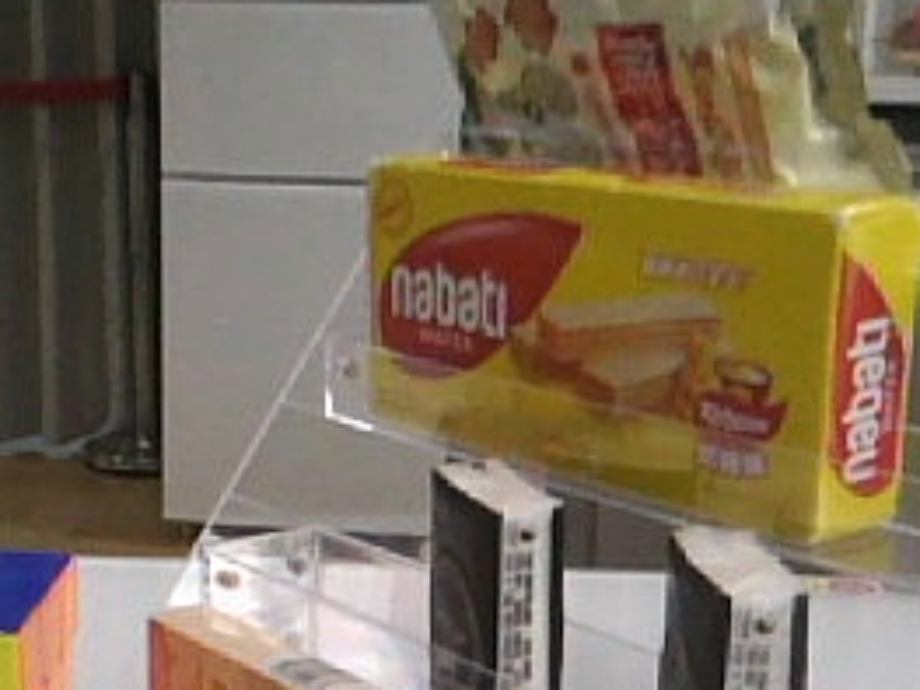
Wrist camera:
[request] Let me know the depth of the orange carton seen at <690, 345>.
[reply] around 491 millimeters
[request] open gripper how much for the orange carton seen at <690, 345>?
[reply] around 92 millimeters
